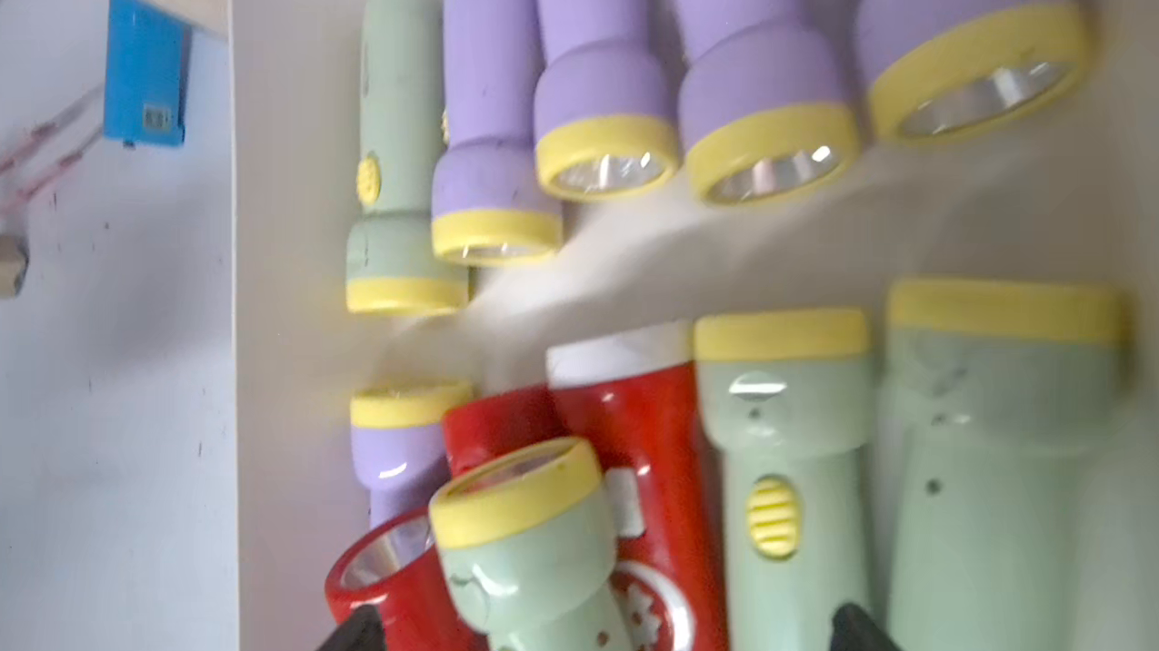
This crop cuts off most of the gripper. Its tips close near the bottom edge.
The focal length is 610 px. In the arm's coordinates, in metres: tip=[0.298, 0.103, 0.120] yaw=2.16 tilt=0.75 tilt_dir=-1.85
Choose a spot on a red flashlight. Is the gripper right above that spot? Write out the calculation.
Red flashlight: at (385, 572)
Spot straight below the gripper: (751, 526)
Gap right in the picture ≈ -0.114 m
Gap up in the picture ≈ -0.026 m
Picture right, in the arm's axes = (cos(yaw), sin(yaw)) = (cos(2.16), sin(2.16)) = (-0.556, 0.831)
Picture up, in the arm's axes = (-sin(yaw), cos(yaw)) = (-0.831, -0.556)
Move = gap right × picture right + gap up × picture up = -0.114 × (-0.556, 0.831) + (-0.026) × (-0.831, -0.556) = (0.085, -0.080) m
Target = tip + move = (0.298, 0.103) + (0.085, -0.080) = (0.383, 0.023) m
Distance to move = √(0.085² + (-0.080)²) = 0.117 m
Lined up (within 0.02 m)? 0.117 ≥ 0.02, so no
